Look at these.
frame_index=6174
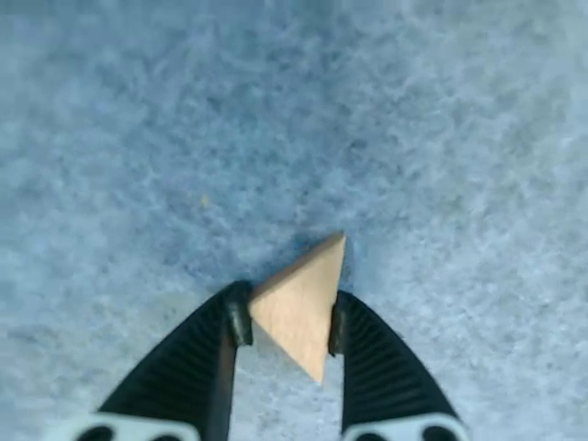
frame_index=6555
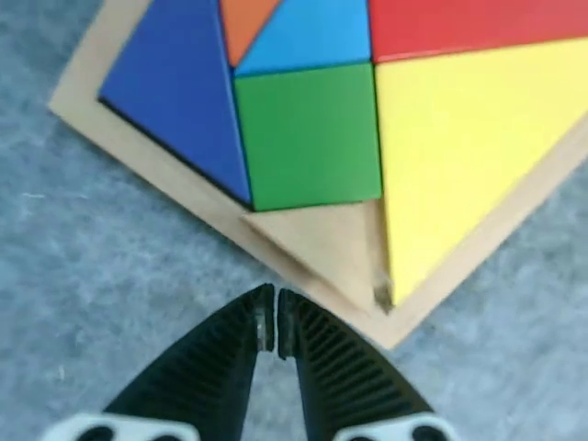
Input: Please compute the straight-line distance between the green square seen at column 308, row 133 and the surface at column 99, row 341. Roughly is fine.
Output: Around 0.10 meters
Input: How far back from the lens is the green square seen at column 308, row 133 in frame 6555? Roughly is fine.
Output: Around 0.11 meters
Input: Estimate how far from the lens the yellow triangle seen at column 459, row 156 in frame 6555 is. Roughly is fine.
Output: Around 0.11 meters
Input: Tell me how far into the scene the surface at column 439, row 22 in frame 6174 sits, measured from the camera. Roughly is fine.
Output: Around 0.09 meters
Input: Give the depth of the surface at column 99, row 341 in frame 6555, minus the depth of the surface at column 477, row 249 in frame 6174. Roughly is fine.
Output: 0.03 meters
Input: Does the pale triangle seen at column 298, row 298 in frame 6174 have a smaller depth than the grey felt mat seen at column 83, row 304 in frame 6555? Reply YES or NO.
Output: YES
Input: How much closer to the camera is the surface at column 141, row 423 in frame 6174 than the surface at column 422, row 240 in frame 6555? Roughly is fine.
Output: 0.04 meters
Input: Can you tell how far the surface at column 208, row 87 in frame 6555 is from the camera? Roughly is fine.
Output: Around 0.11 meters
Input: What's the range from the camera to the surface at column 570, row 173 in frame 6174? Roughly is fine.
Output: Around 0.10 meters
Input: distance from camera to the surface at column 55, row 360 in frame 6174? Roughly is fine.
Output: Around 0.13 meters
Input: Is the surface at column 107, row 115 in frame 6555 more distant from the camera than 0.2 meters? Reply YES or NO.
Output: NO
